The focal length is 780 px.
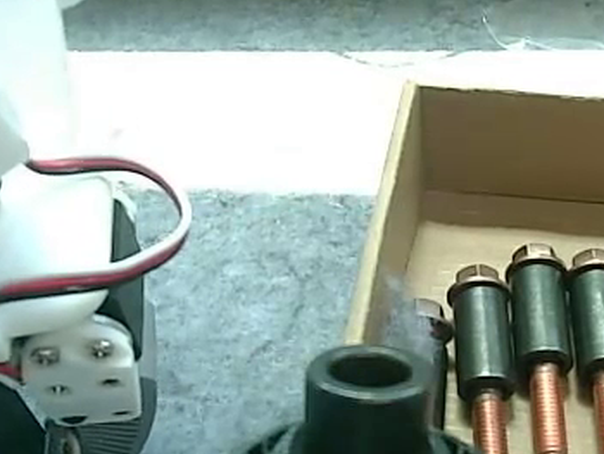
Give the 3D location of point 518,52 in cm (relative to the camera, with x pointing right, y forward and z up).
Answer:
(9.9, 35.6, 8.0)

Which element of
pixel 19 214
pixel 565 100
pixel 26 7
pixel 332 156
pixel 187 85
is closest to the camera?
pixel 19 214

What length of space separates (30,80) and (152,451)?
117mm

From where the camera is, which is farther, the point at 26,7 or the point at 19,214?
the point at 26,7

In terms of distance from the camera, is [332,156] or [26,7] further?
[332,156]

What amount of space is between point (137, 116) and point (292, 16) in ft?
0.313

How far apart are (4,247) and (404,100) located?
14.4 centimetres

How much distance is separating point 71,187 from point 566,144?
0.174m

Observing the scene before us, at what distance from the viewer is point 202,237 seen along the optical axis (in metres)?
0.297

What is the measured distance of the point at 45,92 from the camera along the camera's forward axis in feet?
0.578

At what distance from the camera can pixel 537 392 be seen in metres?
0.224

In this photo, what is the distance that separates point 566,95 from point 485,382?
0.333 feet

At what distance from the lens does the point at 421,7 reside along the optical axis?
15.26 inches

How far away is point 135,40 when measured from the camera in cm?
38.8

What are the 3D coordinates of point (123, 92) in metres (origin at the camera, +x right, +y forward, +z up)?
(-0.077, 0.362, 0.058)

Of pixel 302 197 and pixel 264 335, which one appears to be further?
pixel 302 197

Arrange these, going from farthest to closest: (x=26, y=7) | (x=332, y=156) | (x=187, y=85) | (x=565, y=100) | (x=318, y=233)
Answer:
1. (x=187, y=85)
2. (x=332, y=156)
3. (x=318, y=233)
4. (x=565, y=100)
5. (x=26, y=7)

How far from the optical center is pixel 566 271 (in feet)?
0.819

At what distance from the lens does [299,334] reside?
0.263 m

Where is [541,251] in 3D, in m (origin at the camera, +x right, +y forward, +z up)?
(0.079, 0.250, -0.008)

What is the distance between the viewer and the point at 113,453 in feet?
0.677

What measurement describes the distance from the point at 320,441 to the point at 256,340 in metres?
0.154

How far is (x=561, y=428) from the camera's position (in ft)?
0.707
